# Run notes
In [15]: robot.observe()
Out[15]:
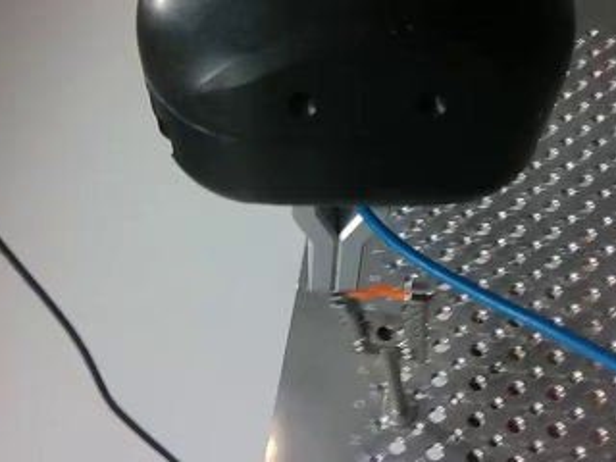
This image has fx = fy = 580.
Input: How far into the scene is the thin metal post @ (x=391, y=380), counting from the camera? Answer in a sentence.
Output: I'd say 26.5 centimeters.
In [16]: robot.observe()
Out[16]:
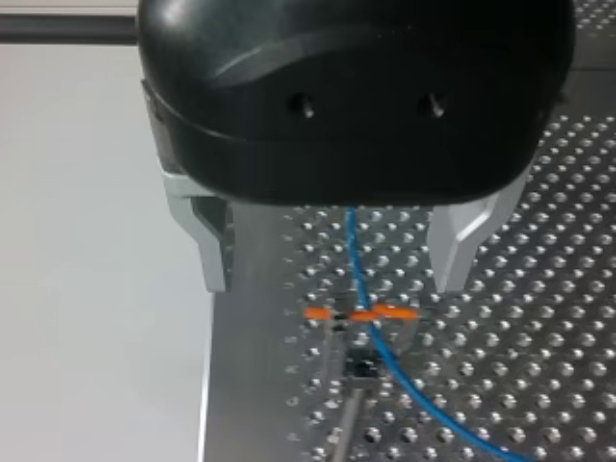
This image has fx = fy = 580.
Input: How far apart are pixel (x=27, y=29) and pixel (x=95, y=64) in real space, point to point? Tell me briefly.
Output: About 11.2 centimeters, straight-line.
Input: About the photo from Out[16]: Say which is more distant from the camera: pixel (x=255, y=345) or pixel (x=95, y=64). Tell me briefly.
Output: Farther: pixel (x=95, y=64)
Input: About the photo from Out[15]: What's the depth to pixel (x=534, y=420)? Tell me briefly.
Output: Maybe 31.2 centimeters.
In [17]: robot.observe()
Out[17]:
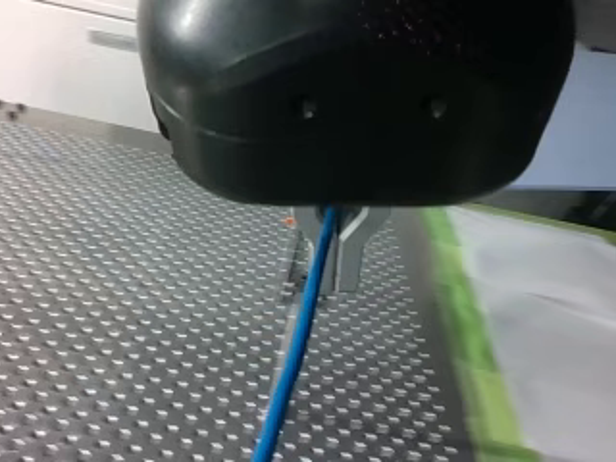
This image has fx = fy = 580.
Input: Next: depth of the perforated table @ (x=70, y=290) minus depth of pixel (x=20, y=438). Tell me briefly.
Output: About 12.8 centimeters further away.
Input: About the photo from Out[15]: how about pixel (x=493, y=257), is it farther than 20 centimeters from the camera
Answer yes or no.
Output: Yes.
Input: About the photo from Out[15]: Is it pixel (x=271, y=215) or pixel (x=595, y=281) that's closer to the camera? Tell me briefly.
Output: Looks like pixel (x=595, y=281).
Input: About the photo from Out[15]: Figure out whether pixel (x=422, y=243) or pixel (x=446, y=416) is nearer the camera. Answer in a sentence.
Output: It looks like pixel (x=446, y=416) is nearer.
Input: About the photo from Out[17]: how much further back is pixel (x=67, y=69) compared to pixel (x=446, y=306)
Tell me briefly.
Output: Just about 61.2 centimeters.
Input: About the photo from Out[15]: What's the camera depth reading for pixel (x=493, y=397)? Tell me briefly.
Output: 32.2 centimeters from the camera.
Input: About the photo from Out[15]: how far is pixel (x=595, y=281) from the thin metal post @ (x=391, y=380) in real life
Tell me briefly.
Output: 15.6 centimeters or so.
